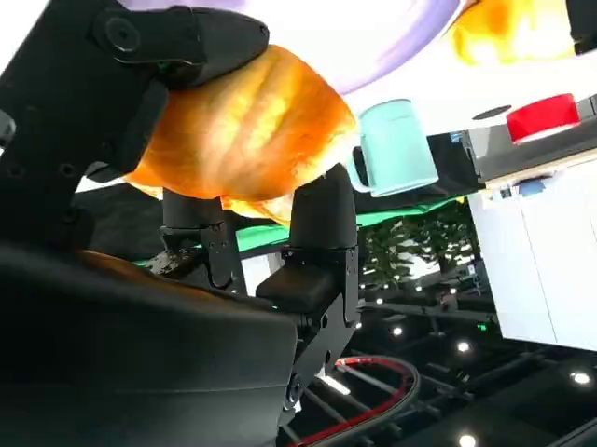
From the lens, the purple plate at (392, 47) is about 0.23 m away.
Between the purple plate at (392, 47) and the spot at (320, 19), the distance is 0.06 m.
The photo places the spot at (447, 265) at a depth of 4.19 m.
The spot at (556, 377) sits 3.37 m from the camera.
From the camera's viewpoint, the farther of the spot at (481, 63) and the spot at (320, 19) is the spot at (481, 63).
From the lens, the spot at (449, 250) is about 4.15 m away.
